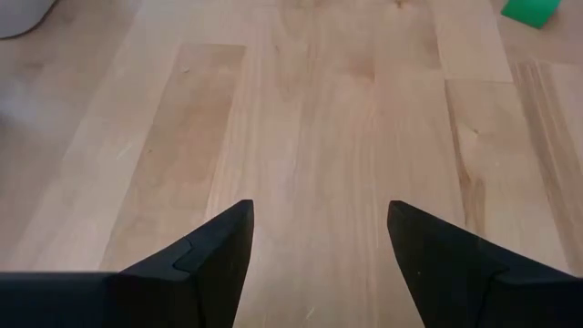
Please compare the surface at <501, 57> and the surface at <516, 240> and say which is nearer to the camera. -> surface at <516, 240>
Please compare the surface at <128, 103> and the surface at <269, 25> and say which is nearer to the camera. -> surface at <128, 103>
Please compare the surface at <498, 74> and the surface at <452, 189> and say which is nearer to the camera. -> surface at <452, 189>
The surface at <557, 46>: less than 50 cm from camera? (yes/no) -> yes
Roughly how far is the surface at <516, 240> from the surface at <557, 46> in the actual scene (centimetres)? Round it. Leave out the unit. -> 16
